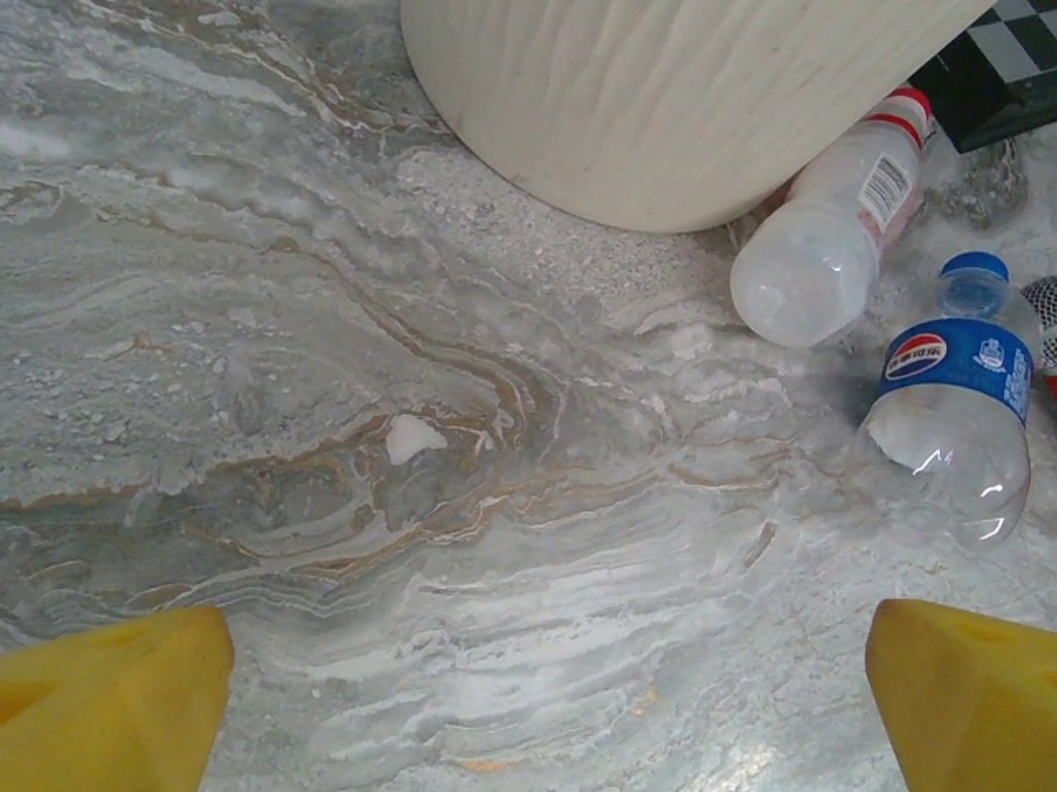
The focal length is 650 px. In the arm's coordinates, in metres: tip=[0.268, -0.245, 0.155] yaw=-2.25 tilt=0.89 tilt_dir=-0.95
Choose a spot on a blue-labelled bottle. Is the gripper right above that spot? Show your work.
Blue-labelled bottle: pixel (937, 454)
Going straight down, the gripper lands at: (419, 659)
Offset right in the image ≈ 0.193 m
Offset up in the image ≈ 0.075 m
Image right, in the arm's axes = (cos(yaw), sin(yaw)) = (cos(-2.25), sin(-2.25)) = (-0.628, -0.778)
Image up, in the arm's axes = (-sin(yaw), cos(yaw)) = (0.778, -0.628)
Move = offset right * image right + offset up * image up = 0.193 * (-0.628, -0.778) + 0.075 * (0.778, -0.628) = (-0.063, -0.197) m
Target = tip + move = (0.268, -0.245) + (-0.063, -0.197) = (0.205, -0.442) m
Length of the move = sqrt((-0.063)^2 + (-0.197)^2) = 0.207 m
Lined up (within 0.02 m)? 0.207 >= 0.02, so no
